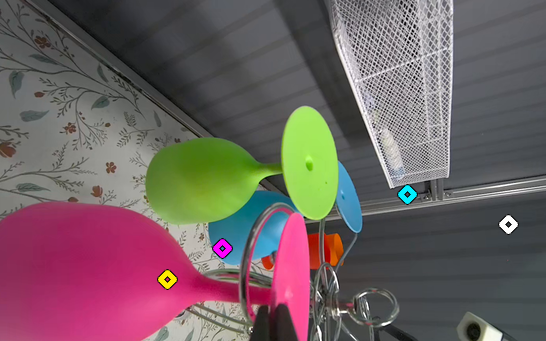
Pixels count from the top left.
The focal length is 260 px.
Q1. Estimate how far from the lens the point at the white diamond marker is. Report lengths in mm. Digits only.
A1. 756

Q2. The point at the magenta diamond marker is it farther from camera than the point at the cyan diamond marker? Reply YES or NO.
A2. NO

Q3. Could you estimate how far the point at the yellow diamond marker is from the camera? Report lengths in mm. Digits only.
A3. 133

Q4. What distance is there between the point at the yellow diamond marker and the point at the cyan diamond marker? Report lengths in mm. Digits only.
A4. 920

